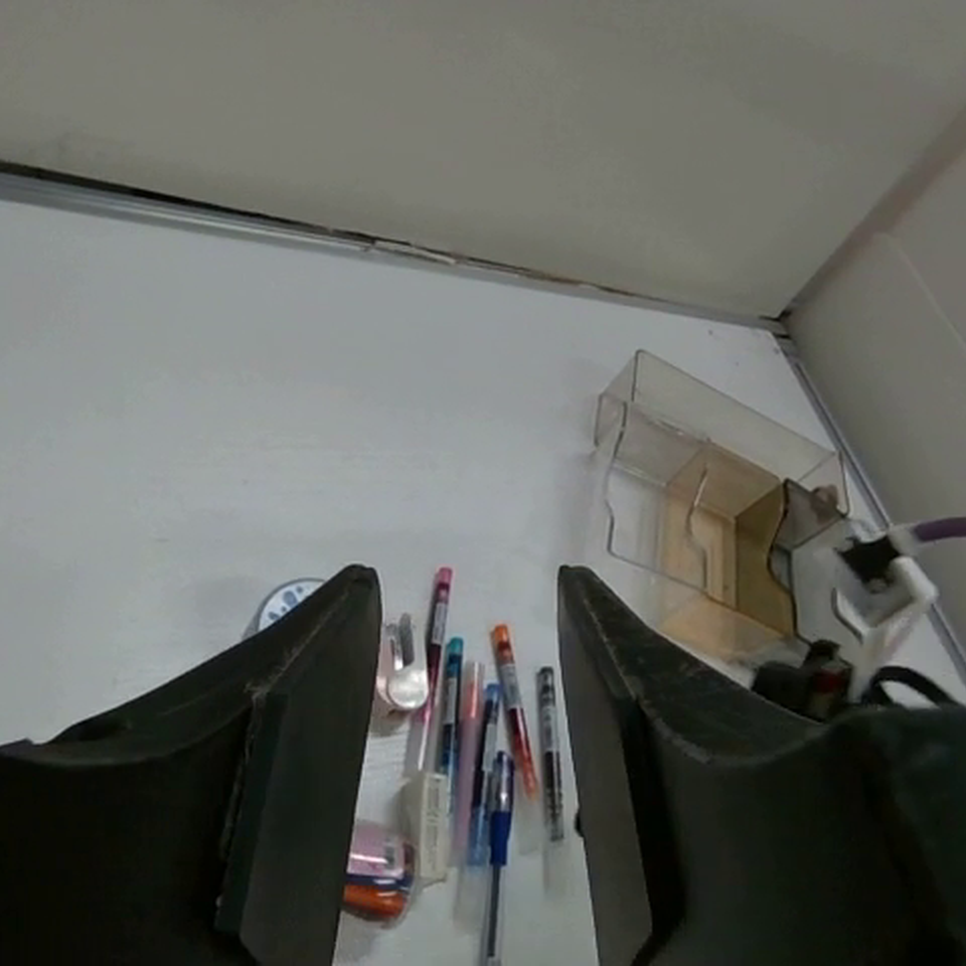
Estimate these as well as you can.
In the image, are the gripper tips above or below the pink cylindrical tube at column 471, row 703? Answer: above
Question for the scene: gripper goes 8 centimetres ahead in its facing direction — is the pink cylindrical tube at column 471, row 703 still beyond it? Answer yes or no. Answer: yes
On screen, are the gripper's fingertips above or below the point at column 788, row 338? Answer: below
